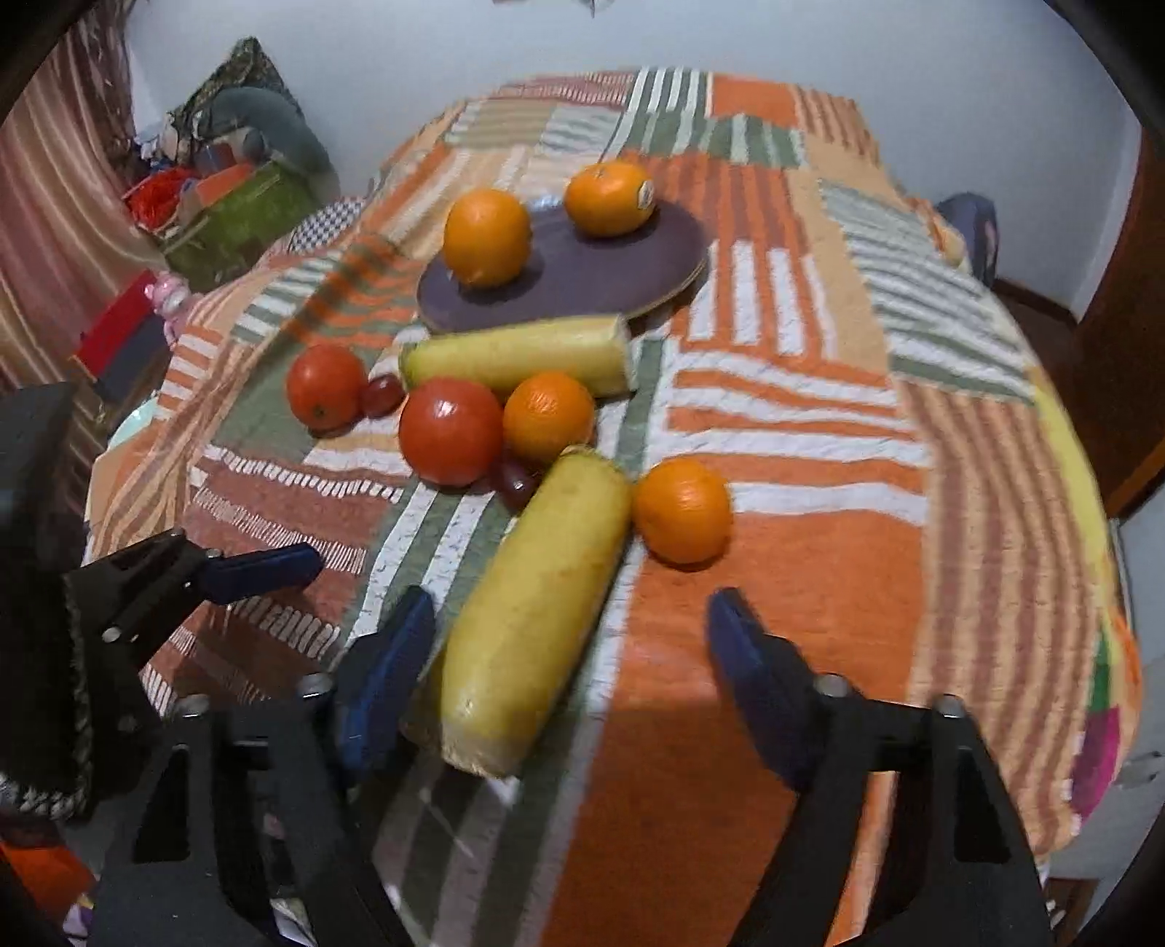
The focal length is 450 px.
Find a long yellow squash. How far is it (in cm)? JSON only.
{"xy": [519, 632], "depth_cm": 11.2}
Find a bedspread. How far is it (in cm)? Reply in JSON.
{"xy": [919, 521], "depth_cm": 13.4}
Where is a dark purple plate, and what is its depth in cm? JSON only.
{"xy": [572, 274], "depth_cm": 26.6}
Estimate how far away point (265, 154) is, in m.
0.930
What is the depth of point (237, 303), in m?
0.315
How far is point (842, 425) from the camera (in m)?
0.167
